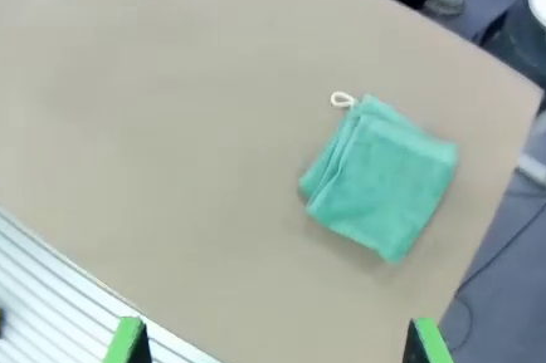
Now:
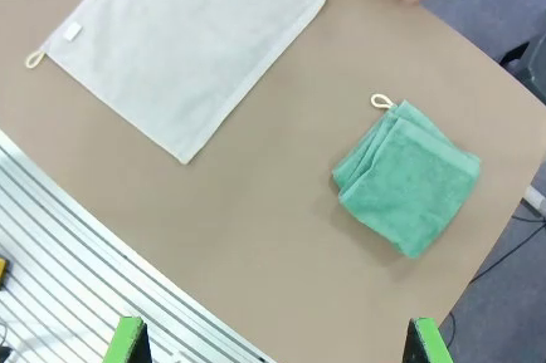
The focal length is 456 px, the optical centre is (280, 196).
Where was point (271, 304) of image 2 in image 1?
[253, 326]
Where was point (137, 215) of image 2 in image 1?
[109, 251]
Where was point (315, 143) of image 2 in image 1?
[278, 154]
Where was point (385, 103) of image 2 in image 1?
[346, 101]
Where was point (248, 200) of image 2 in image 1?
[216, 222]
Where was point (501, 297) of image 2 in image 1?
[516, 278]
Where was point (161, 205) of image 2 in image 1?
[131, 238]
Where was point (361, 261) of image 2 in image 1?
[342, 271]
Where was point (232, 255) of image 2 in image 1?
[207, 281]
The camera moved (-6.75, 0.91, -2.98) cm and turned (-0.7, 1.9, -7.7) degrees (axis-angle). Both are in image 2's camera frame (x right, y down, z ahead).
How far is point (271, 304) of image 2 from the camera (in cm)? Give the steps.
In image 1: (253, 326)
Lens distortion: small
Without the rotation = (253, 326) rotated by (0.7, -1.9, 7.7) degrees = (221, 315)
Disparity in x = 221 − 271 = -50 px
Pixels from centre = 221 − 280 = -59 px
Depth = (focal length × move right − pixels from centre × move ahead) ÷ disparity = (456 × (-6.75) − (-59) × (-2.98)) ÷ (-50) = (-3078 − 175.82) ÷ (-50) = -3253.82 ÷ (-50) = 65.1 cm
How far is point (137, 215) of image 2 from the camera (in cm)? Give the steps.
In image 1: (109, 251)
Lens distortion: too large to triangulate
Depth by eye ≈ 65.2 cm
